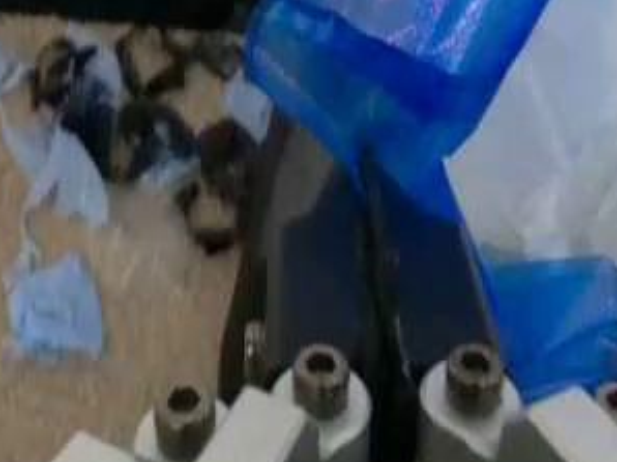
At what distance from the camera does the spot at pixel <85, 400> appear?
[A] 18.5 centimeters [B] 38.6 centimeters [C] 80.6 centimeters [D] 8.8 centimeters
B

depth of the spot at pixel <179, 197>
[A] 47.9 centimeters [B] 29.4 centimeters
A

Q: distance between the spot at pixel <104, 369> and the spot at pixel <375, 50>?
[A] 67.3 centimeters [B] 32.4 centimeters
B

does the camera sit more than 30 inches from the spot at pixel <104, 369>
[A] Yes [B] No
B

